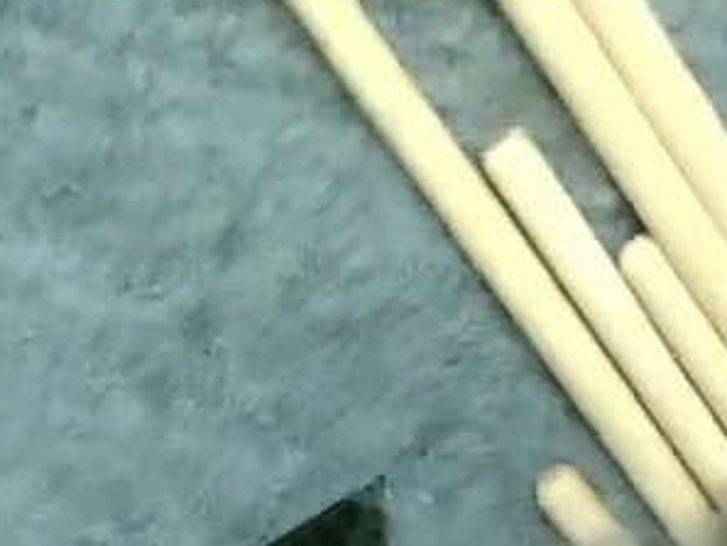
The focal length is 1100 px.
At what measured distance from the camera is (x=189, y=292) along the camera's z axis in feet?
0.392

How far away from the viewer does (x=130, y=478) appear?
12.6 cm

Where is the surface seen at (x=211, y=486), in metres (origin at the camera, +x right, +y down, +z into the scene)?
(-0.017, 0.024, 0.125)

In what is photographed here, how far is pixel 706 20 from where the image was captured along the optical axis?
0.357 feet

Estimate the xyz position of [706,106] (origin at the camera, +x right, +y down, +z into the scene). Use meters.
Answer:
(0.034, -0.017, 0.109)

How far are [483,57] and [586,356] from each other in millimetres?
32

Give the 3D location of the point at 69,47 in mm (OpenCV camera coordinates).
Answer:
(-29, -22, 114)

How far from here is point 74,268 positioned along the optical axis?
0.393 ft

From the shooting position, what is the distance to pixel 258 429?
0.123 metres

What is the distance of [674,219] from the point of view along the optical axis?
0.110m

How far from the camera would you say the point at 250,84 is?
114 mm

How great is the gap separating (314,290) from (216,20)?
1.13 inches

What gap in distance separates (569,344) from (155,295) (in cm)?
4.4

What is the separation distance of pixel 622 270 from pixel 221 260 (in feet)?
0.138

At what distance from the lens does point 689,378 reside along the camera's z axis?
115 mm

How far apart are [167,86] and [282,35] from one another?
0.013m

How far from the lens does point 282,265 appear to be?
0.387 ft
